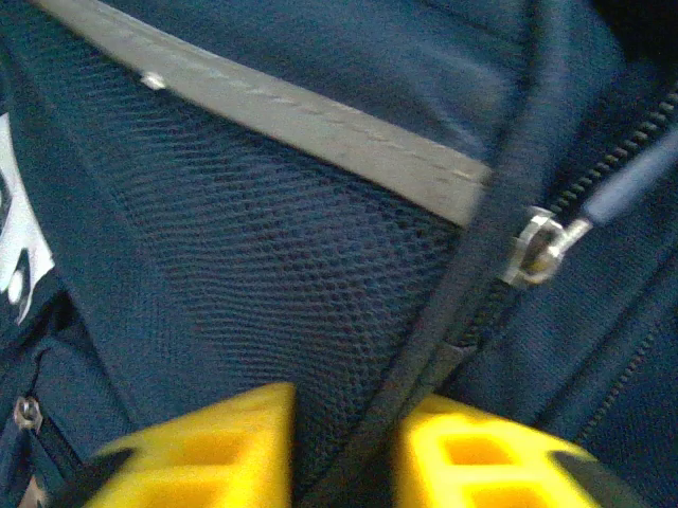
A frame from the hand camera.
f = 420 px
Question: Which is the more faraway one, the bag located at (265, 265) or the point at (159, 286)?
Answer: The point at (159, 286).

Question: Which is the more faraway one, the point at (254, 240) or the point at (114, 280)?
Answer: The point at (114, 280).

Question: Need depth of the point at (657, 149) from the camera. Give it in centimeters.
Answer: Approx. 8 centimeters.

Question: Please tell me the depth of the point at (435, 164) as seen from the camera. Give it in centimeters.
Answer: Approx. 8 centimeters.

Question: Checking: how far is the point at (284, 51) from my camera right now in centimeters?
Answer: Approx. 9 centimeters.

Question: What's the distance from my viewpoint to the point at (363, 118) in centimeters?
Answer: Approx. 8 centimeters.

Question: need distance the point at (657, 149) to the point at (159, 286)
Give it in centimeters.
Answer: Approx. 12 centimeters.

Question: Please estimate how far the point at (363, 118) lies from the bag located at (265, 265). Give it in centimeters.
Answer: Approx. 4 centimeters.

